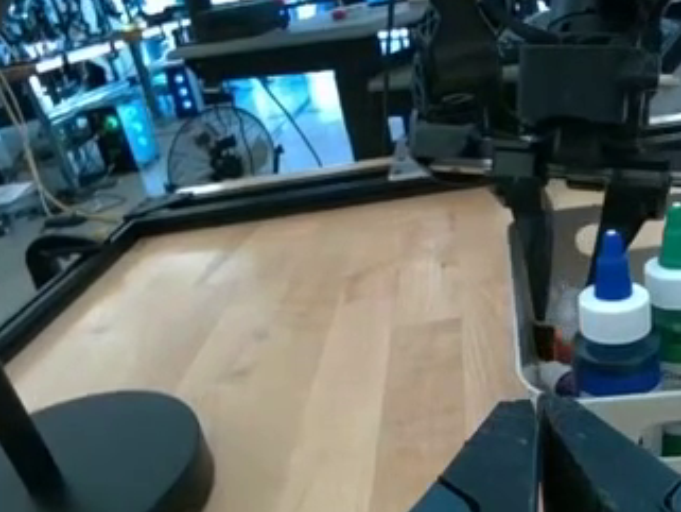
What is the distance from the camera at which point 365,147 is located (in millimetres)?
1208

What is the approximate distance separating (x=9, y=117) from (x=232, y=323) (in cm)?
490.8

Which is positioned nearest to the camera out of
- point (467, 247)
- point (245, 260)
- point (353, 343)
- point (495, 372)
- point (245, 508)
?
point (245, 508)

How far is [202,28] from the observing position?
1.329m

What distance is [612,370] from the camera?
24.3 cm

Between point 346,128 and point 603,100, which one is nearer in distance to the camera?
point 603,100

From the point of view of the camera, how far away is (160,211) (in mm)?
837

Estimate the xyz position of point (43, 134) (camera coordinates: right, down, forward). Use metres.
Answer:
(-1.865, -0.767, 4.856)

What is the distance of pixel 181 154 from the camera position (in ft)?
12.415

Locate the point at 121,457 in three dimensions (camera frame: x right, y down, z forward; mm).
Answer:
(-109, 103, 370)

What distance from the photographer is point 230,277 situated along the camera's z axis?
2.122 feet

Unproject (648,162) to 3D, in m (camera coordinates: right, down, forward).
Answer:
(0.150, -0.046, 0.318)

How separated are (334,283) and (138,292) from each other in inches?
7.59

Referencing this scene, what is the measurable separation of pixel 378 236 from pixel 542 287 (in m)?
0.323

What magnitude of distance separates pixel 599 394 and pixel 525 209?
13.2 centimetres

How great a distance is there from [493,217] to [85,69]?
477.8 centimetres

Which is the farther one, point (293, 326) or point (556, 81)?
point (293, 326)

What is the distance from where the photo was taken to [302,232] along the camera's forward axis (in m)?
0.718

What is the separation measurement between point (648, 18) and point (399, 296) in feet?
0.928

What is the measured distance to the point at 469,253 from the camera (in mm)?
576

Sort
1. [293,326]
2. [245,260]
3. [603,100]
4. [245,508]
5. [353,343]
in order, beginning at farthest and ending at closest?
[245,260] > [293,326] > [353,343] > [245,508] > [603,100]

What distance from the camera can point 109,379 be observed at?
51.8 centimetres

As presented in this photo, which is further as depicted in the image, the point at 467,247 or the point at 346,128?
the point at 346,128
